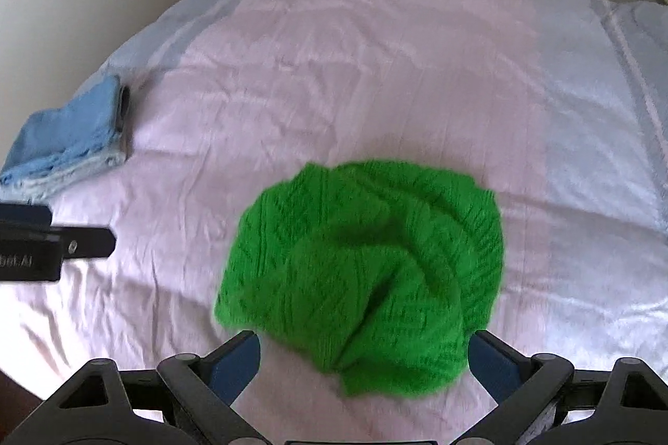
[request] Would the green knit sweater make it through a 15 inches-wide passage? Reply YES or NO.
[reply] YES
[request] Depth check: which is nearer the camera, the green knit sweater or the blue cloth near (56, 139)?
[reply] the green knit sweater
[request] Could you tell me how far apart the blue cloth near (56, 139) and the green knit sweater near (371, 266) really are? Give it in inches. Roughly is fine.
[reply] 27 inches
